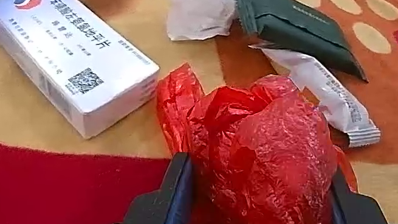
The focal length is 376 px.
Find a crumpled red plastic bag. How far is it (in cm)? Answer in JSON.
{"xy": [268, 164], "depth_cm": 10.0}
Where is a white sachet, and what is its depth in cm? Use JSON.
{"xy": [328, 97], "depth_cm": 19.5}
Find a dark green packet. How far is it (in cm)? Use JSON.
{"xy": [298, 30], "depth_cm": 21.5}
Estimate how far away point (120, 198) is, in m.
0.136
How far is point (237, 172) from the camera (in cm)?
10.4
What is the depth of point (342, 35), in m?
0.259
